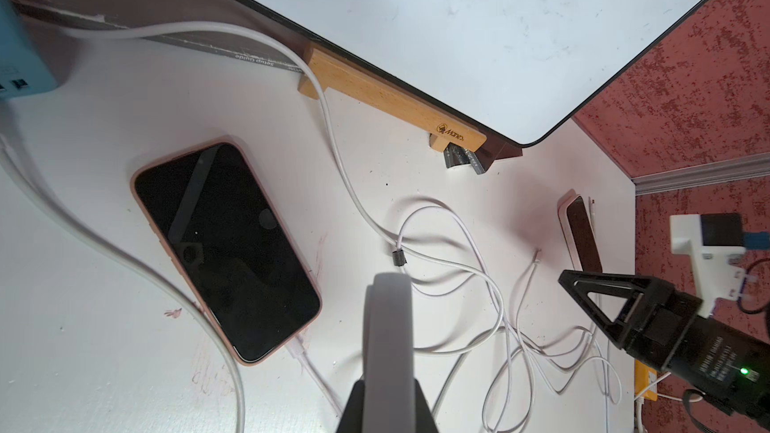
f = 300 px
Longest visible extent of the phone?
0.151 metres

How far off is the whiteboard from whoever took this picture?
0.240 metres

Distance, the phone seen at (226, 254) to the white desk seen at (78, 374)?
0.101 metres

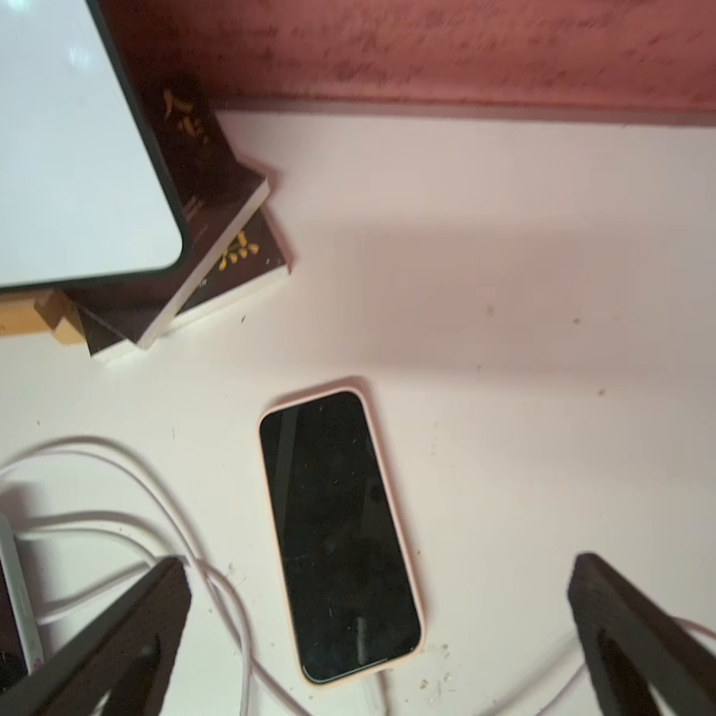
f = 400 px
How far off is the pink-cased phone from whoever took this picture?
0.251 metres

